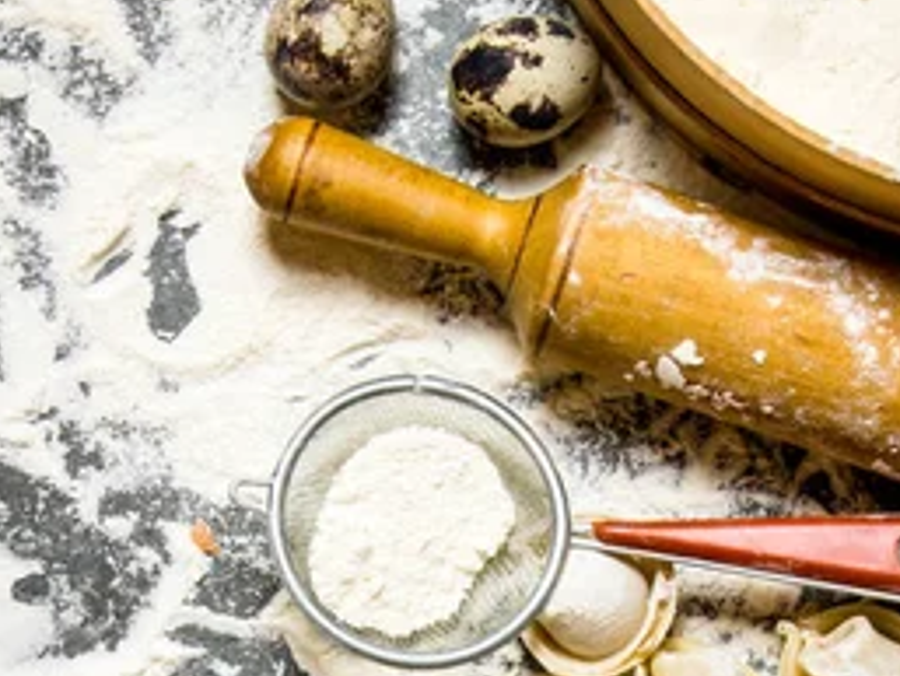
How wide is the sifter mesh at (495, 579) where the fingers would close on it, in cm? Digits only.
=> 6.4
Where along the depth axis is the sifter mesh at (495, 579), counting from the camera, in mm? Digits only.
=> 691
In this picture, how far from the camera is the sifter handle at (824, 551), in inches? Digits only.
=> 26.7
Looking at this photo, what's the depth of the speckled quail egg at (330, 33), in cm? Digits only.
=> 68.1
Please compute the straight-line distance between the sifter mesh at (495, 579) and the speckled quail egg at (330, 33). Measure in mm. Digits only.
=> 120
